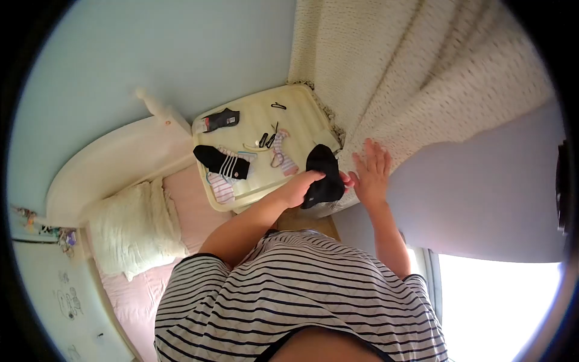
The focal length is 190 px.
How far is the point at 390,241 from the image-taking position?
0.356m

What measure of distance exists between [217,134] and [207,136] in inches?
1.76

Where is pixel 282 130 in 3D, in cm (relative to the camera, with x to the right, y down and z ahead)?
(-2.4, -22.1, 70.0)

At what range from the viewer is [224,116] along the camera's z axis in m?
0.708

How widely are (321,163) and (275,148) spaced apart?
38.7 centimetres

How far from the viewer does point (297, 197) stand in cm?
35.2

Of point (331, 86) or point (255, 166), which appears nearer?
point (331, 86)

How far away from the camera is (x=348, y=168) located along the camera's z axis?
50.6 centimetres

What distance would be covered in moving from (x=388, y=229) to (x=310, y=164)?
0.229m

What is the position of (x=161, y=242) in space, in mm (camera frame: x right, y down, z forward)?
(-661, 291, 767)

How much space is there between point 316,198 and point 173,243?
88.3 centimetres

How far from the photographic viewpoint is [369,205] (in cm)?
40.0

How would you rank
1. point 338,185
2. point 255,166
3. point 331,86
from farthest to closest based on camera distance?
point 255,166 → point 331,86 → point 338,185

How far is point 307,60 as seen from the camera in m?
0.587

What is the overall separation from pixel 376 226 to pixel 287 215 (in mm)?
899

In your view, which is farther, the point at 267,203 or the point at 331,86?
the point at 331,86

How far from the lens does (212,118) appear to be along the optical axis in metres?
0.707

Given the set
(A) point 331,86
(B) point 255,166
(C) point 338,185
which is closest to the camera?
(C) point 338,185

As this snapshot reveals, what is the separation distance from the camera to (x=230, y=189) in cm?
66.6

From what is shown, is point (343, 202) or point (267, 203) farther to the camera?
point (343, 202)

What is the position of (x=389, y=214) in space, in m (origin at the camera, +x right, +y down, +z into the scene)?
(0.228, 0.064, 0.374)

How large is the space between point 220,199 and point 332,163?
0.485 metres

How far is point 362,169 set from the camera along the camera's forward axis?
41.5 cm
